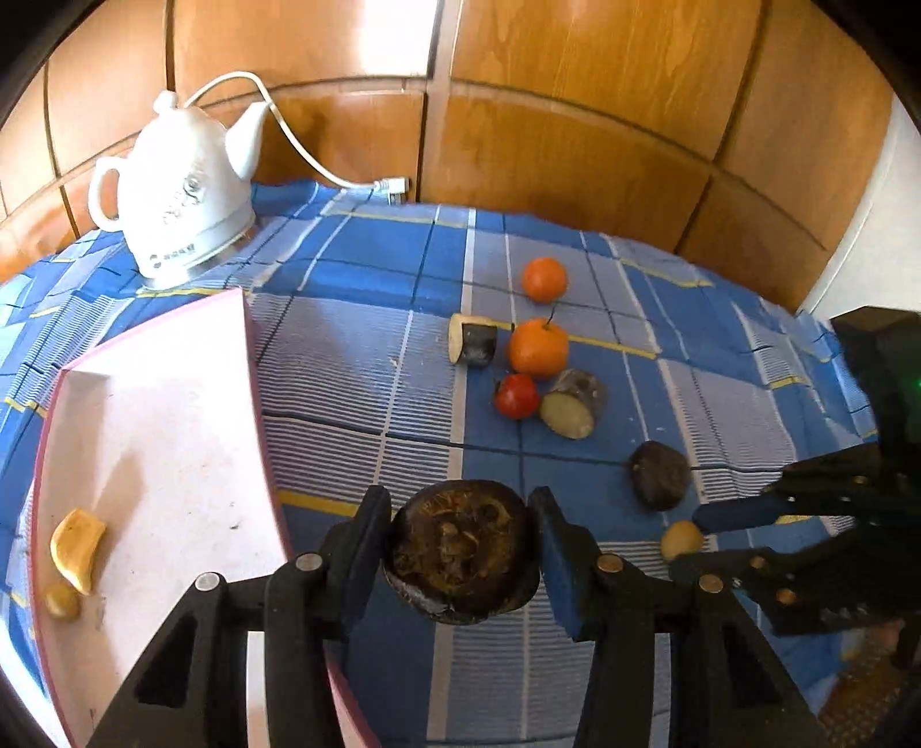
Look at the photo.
If this picture were rotated 90 degrees counterclockwise, which of the dark brown round fruit located at (460, 555) or the red tomato located at (517, 396) would be further left?
Answer: the red tomato
A robot ignoring depth compares the image sizes of the dark brown round fruit located at (460, 555) and the red tomato located at (517, 396). Would it overestimate or underestimate the true size of the dark brown round fruit located at (460, 555) relative to the red tomato located at (517, 396)?
Answer: overestimate
Which half of the picture (left or right) would you mask so that the part of the pink tray located at (172, 413) disappears?
Answer: left
If the dark brown round fruit located at (460, 555) were put where the red tomato located at (517, 396) is and the red tomato located at (517, 396) where the dark brown round fruit located at (460, 555) is, would the red tomato located at (517, 396) be moving toward the camera?
Answer: yes
If only the right half of the picture were blacked out, would the pink tray located at (172, 413) be mostly blacked out too?
Answer: no
